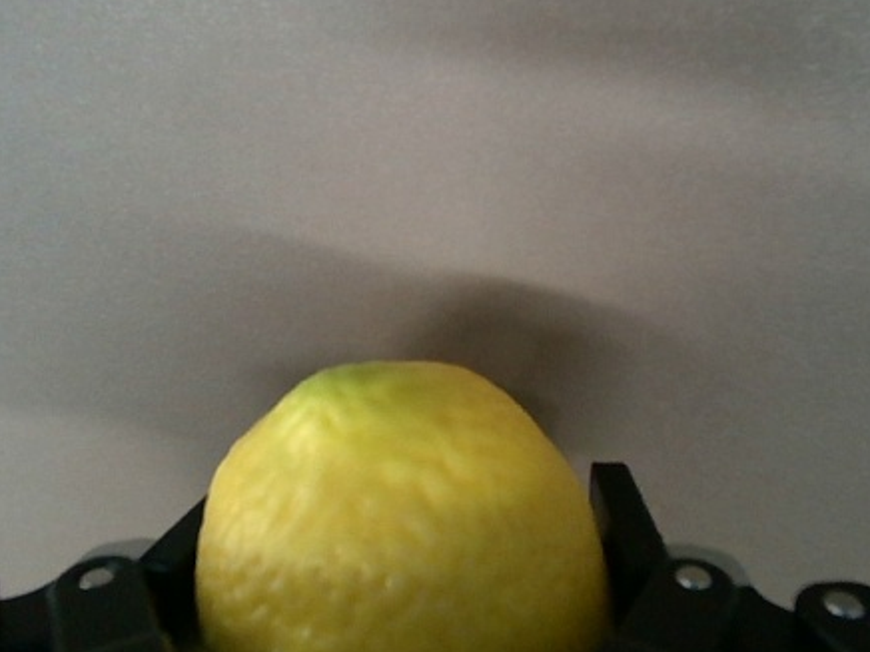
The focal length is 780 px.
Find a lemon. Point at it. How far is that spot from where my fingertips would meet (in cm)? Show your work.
Where the fingertips would meet: at (432, 514), depth: about 16.4 cm
Lemon: at (402, 541), depth: about 10.0 cm
Ahead = object depth - fingertip depth = 10.0 - 16.4 = -6.4 cm
Right of the fingertips: about 0.0 cm
Down from the fingertips: about -2.1 cm
Total distance = sqrt(ahead^2 + right^2 + down^2) = sqrt((-6.4)^2 + 0.0^2 + (-2.1)^2) = 6.7 cm
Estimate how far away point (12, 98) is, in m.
0.15
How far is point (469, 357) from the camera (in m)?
0.16
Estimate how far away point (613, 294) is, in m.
0.15
